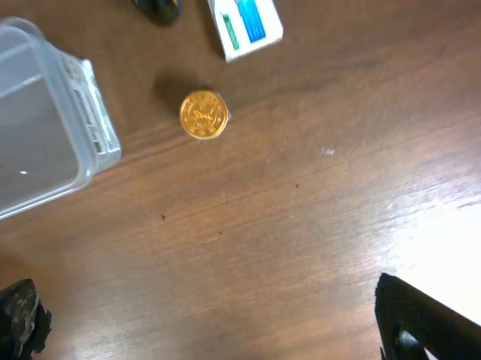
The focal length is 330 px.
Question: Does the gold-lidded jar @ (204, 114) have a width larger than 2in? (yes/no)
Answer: No.

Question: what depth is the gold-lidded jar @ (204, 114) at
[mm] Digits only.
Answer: 267

